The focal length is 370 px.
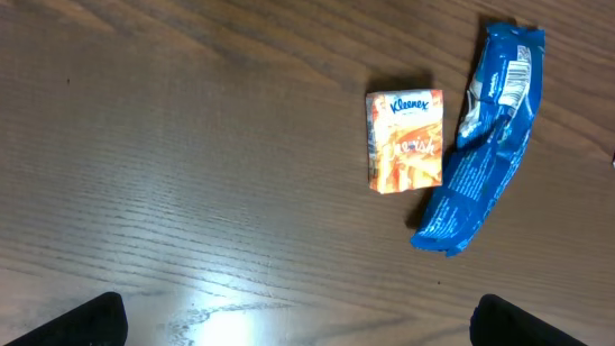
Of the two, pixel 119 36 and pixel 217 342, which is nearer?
pixel 119 36

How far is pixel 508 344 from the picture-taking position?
8.1 centimetres

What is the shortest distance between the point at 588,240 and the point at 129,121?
43.3 cm

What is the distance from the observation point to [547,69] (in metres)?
0.319

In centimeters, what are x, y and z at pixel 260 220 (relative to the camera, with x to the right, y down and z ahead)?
(-3.7, 3.8, 28.8)

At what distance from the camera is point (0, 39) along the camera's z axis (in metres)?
0.228

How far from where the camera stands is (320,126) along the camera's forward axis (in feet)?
0.933

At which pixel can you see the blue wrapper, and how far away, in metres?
[478, 139], 0.292 metres

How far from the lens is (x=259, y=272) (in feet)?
0.971

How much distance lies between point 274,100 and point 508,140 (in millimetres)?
184

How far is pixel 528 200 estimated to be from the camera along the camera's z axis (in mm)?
341

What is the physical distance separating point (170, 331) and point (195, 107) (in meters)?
0.181

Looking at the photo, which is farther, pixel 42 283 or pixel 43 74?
pixel 42 283

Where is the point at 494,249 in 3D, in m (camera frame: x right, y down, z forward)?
(0.175, 0.072, 0.343)

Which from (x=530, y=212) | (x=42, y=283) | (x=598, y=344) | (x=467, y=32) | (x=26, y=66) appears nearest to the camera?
(x=26, y=66)

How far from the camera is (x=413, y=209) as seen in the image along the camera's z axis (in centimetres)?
31.6

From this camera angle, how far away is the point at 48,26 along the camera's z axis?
0.233 m

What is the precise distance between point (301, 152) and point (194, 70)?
0.320 ft

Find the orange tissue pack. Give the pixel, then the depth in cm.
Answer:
(404,139), 26.8 cm
